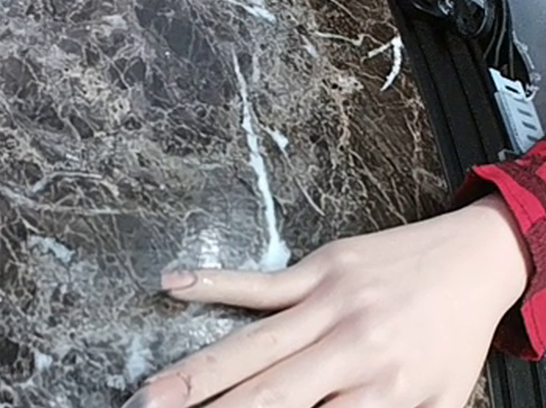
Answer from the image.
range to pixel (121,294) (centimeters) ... 17.0
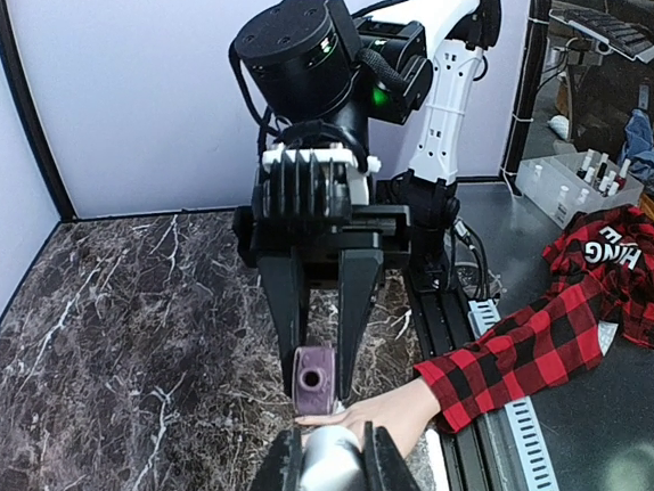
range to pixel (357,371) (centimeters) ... 47.4
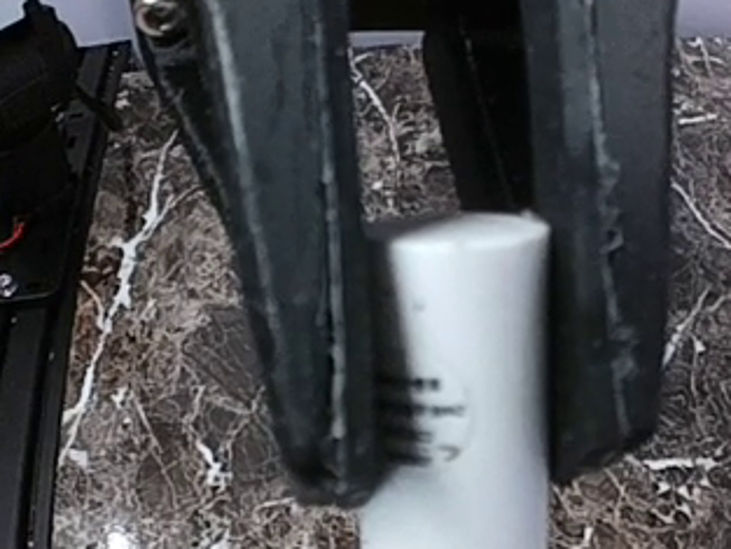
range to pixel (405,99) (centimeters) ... 60.5
